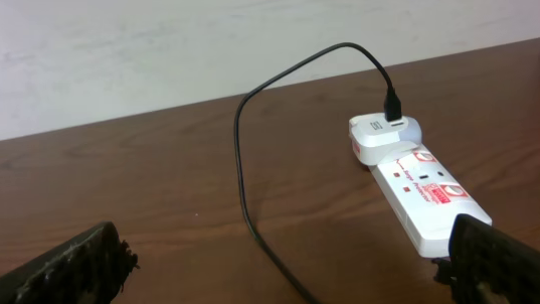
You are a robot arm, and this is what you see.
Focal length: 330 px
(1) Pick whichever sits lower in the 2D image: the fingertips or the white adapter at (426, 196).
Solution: the fingertips
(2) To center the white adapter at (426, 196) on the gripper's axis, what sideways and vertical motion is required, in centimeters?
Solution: right 13.5; down 10.7
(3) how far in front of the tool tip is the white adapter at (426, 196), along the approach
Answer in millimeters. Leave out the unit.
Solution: 174
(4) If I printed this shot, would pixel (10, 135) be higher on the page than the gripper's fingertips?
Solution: yes
